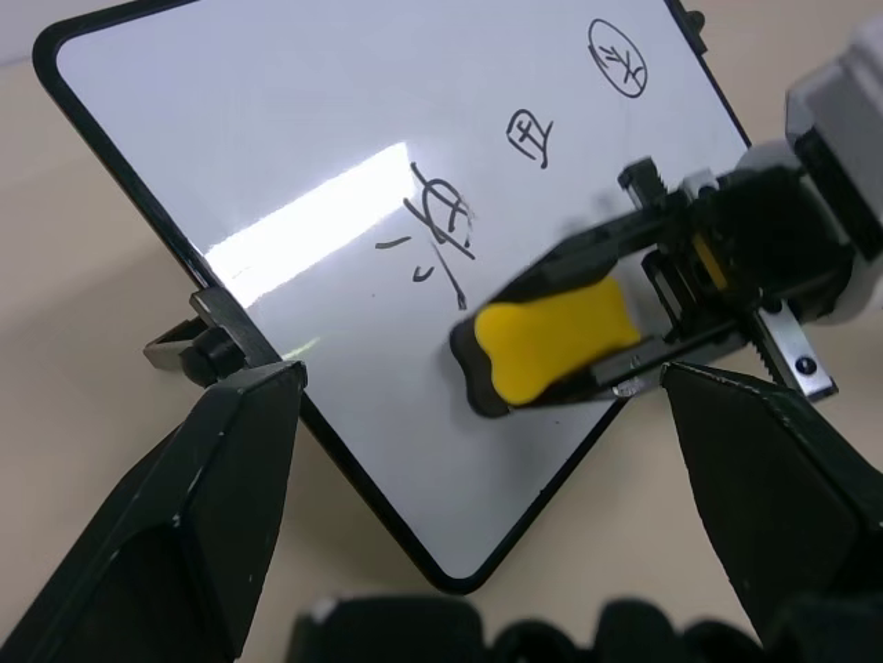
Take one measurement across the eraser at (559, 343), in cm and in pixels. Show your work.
True size ≈ 6.0 cm
Opposite edges: (461, 367), (634, 326)
Size in the image = √((634 - 461)² + (367 - 326)²) = 178 px
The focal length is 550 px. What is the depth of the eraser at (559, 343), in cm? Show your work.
Distance = focal length · true size / size in the image = 550 · 6.0 / 178 = 18.5 cm
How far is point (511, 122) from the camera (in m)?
0.210
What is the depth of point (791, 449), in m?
0.069
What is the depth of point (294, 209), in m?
0.161
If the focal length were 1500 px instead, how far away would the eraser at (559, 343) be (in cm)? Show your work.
Distance = focal length · true size / size in the image = 1500 · 6.0 / 178 = 50.6 cm
